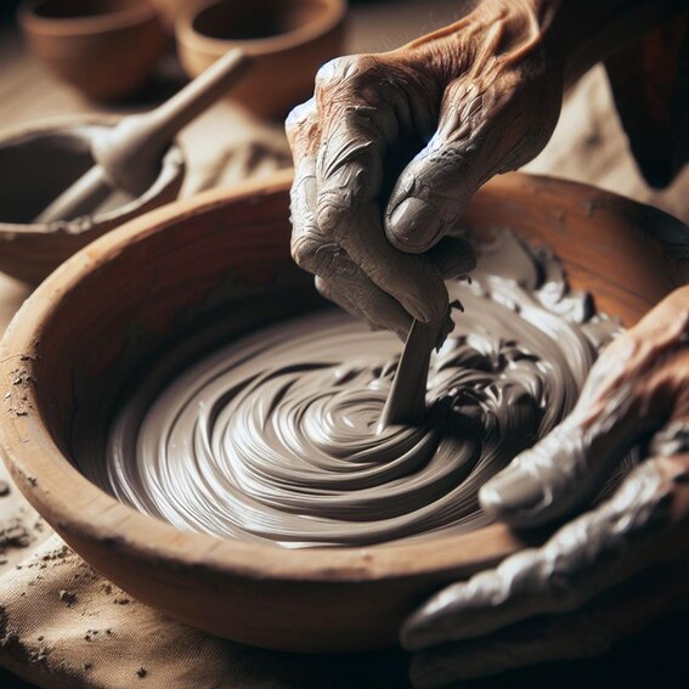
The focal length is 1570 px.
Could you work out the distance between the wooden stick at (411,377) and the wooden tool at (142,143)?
26.6 cm

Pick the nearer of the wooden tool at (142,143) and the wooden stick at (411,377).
the wooden stick

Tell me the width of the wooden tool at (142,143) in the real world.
3.1 cm

